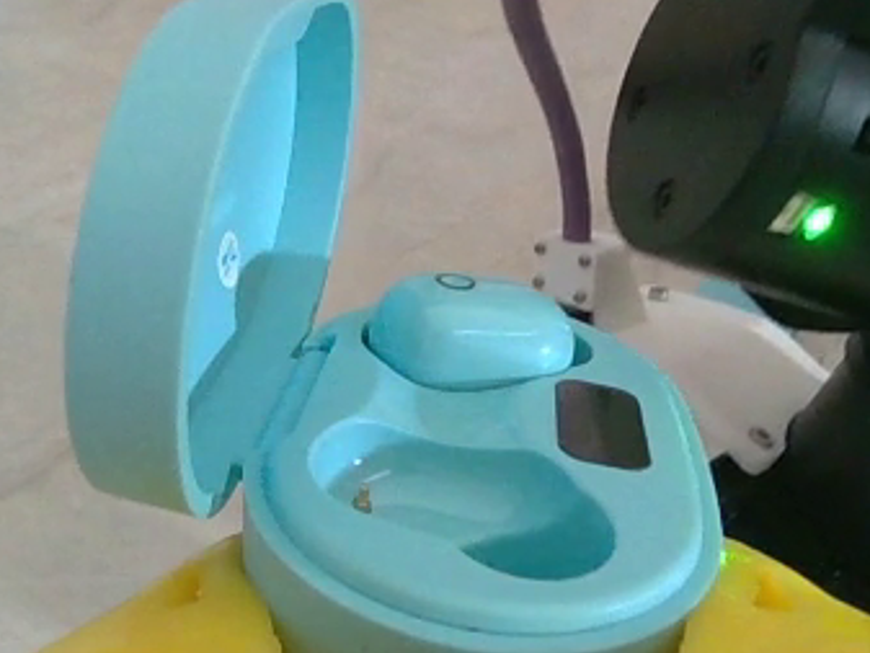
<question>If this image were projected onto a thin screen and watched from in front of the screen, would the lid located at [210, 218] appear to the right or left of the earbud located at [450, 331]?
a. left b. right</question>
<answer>a. left</answer>
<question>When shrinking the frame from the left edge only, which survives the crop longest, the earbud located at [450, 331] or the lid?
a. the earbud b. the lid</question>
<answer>a. the earbud</answer>
